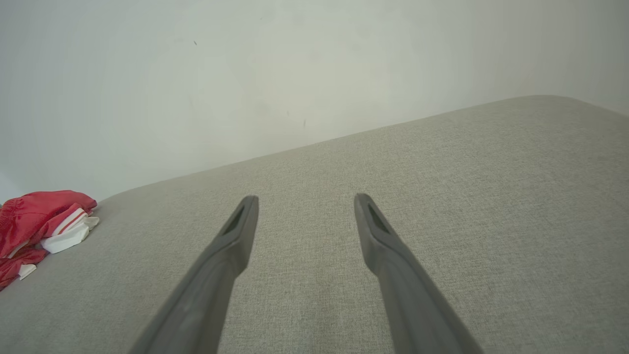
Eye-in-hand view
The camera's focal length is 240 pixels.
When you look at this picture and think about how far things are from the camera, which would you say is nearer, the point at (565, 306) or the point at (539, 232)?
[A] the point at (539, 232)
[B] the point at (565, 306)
[B] the point at (565, 306)
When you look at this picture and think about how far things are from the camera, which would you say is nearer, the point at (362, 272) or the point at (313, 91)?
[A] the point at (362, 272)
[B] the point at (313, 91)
[A] the point at (362, 272)
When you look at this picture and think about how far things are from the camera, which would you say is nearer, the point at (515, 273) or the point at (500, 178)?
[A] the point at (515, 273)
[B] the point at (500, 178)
[A] the point at (515, 273)
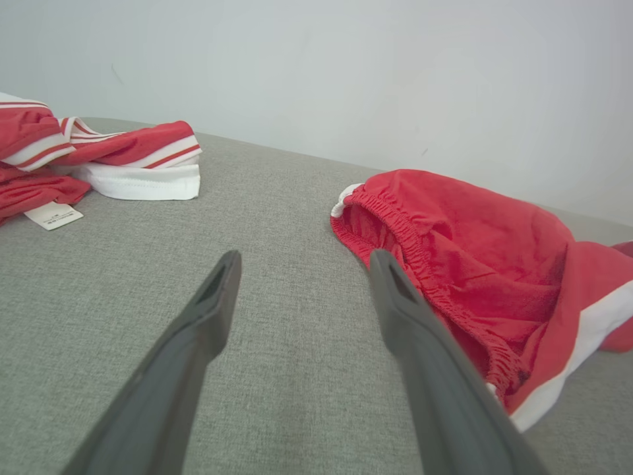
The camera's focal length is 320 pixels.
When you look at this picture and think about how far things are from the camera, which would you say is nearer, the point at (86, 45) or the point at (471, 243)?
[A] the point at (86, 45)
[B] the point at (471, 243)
[B] the point at (471, 243)
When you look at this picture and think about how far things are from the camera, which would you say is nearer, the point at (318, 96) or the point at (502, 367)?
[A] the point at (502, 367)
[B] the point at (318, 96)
[A] the point at (502, 367)
